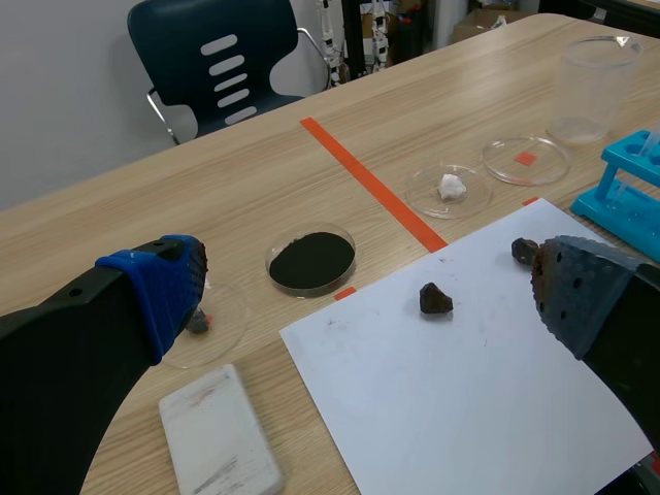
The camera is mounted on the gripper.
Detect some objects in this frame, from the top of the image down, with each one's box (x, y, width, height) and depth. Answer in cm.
dark blue chair: [128, 0, 197, 144]; 110.0 cm
cardboard box: [452, 9, 81, 34]; 190.4 cm
clear plastic beaker: [548, 35, 94, 109]; 41.3 cm
blue test tube rack: [571, 131, 89, 131]; 35.7 cm
petri dish: [482, 135, 88, 51]; 45.7 cm
petri dish: [405, 165, 88, 54]; 44.4 cm
white rock: [438, 174, 29, 26]; 42.4 cm
white paper sheet: [280, 200, 372, 295]; 29.7 cm
petri dish: [265, 223, 91, 75]; 39.1 cm
black powder: [269, 232, 86, 57]; 39.1 cm
dark rock: [512, 238, 26, 28]; 34.8 cm
petri dish: [163, 278, 86, 91]; 35.3 cm
dark rock: [420, 283, 33, 32]; 32.5 cm
dark rock: [187, 308, 22, 26]; 34.6 cm

